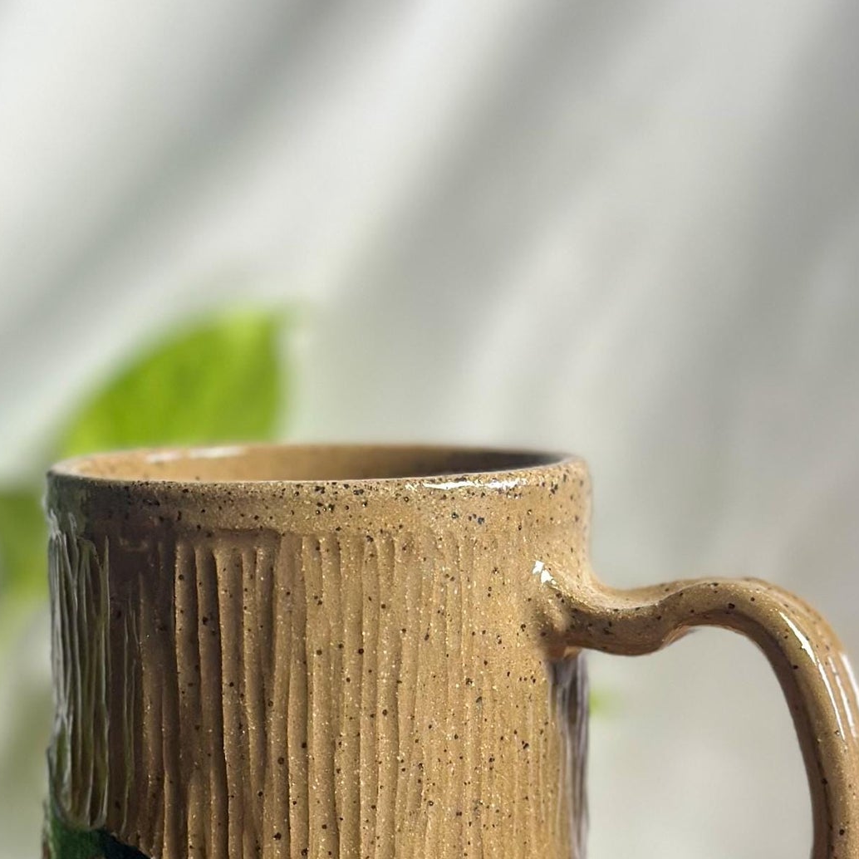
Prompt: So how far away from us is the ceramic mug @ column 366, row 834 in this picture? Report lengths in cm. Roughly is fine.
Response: The depth is 47 centimeters.

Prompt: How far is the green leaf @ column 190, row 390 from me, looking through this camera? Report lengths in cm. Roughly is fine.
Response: Roughly 68 centimeters from the viewpoint.

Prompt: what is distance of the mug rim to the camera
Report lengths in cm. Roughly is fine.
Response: Roughly 54 centimeters.

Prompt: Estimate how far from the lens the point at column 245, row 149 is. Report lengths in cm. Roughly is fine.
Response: I'd estimate 69 centimeters.

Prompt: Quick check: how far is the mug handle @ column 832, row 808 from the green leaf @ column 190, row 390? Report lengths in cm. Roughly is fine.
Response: Just about 25 centimeters.

